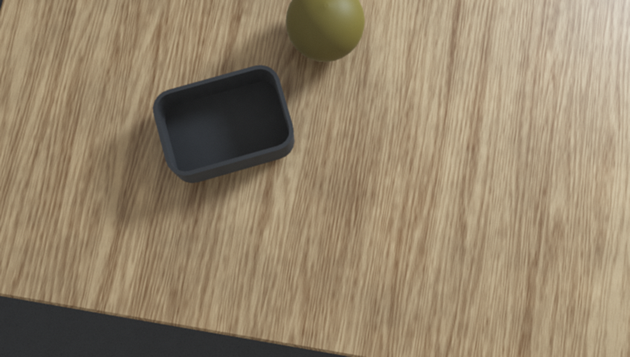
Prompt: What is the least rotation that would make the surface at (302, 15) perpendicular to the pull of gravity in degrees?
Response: Approx. 37°

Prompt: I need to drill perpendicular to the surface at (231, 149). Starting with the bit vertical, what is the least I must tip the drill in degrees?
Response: Approx. 0°

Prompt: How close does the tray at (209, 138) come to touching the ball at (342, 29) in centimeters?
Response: Approx. 2.5 centimetres

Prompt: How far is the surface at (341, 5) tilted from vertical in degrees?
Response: Approx. 68°

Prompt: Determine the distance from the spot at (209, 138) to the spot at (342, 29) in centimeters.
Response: Approx. 13.3 centimetres

